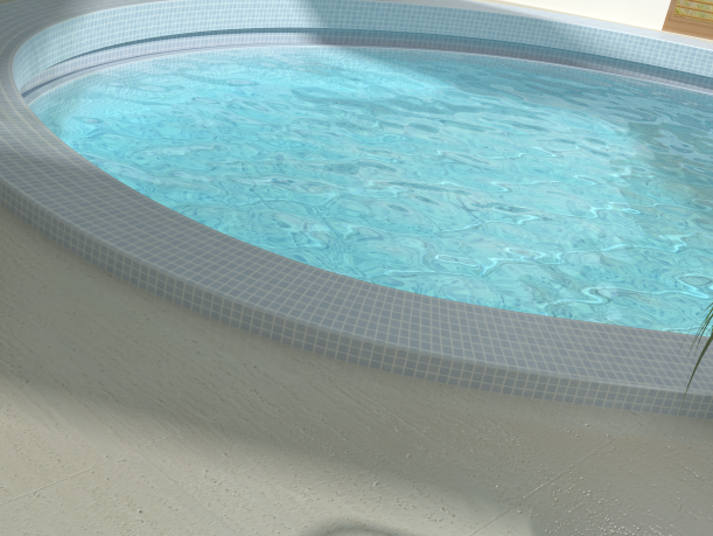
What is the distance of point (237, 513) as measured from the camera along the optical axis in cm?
213

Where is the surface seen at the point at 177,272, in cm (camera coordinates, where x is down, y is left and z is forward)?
(1, 49, 287)

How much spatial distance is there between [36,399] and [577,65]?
21.5 ft

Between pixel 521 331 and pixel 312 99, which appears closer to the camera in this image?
pixel 521 331

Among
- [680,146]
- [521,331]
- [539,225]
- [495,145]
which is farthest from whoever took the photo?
[680,146]

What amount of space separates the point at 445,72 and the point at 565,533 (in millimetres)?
5159

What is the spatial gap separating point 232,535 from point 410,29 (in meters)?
5.83

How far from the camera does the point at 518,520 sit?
2.29m

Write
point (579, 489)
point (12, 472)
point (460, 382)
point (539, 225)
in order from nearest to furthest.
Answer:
1. point (12, 472)
2. point (579, 489)
3. point (460, 382)
4. point (539, 225)

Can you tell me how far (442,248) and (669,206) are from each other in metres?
1.69

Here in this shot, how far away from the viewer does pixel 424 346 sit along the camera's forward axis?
2.76 metres

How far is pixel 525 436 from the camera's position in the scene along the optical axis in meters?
2.61

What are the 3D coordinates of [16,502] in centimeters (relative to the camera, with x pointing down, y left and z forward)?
(46, 66, 203)

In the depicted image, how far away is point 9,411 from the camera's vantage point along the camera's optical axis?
229 centimetres

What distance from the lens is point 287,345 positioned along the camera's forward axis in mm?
2785

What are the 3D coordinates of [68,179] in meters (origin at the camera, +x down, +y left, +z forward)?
(-0.28, 0.92, 3.31)

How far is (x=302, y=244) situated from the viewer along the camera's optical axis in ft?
13.2

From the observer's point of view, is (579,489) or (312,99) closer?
(579,489)

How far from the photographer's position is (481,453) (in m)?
2.50

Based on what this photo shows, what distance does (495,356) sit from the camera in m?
2.78

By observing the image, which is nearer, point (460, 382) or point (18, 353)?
point (18, 353)

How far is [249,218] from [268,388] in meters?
1.67

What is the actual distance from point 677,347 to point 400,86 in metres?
3.77
